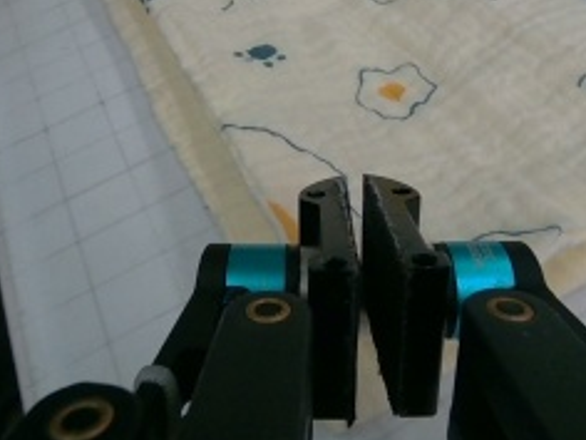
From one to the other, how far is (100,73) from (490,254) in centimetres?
18.8

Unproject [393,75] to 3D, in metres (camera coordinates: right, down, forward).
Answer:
(0.036, -0.051, 0.190)

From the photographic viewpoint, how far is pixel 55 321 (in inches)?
6.35

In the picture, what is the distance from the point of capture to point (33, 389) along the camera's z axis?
0.496ft

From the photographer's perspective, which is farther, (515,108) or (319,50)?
(319,50)

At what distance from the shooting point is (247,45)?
0.209 m

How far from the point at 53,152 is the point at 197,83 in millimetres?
60

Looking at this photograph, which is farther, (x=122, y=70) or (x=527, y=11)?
(x=122, y=70)

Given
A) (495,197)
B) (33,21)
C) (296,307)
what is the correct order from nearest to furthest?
(296,307), (495,197), (33,21)

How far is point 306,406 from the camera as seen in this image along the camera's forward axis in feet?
0.186

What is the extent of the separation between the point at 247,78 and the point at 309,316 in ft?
0.476

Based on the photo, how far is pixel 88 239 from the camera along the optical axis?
0.176 metres

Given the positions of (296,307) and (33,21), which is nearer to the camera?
(296,307)

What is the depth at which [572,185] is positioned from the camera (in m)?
0.146

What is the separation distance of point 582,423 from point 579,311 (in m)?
0.098

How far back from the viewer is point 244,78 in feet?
0.647

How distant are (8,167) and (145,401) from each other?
170 millimetres

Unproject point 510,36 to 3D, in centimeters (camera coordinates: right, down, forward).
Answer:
(7.5, -6.3, 18.3)

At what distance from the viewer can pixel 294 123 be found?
7.15 inches

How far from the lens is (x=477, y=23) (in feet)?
0.622

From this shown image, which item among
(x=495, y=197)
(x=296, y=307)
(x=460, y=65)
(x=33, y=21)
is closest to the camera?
(x=296, y=307)

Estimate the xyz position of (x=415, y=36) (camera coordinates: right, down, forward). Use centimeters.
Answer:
(4.6, -6.8, 19.7)

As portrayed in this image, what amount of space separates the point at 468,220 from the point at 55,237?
0.130m
